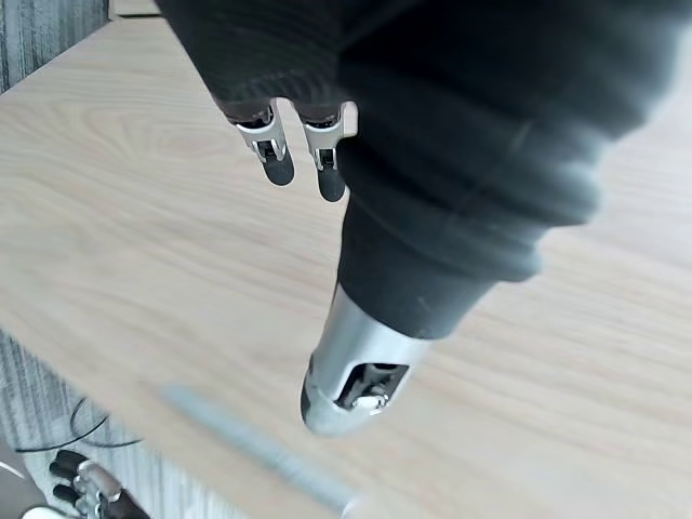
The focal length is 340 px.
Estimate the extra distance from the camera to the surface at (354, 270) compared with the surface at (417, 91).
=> 2.0 cm
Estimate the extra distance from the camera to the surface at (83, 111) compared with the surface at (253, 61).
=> 35.5 cm
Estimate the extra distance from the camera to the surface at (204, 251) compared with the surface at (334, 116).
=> 16.8 cm
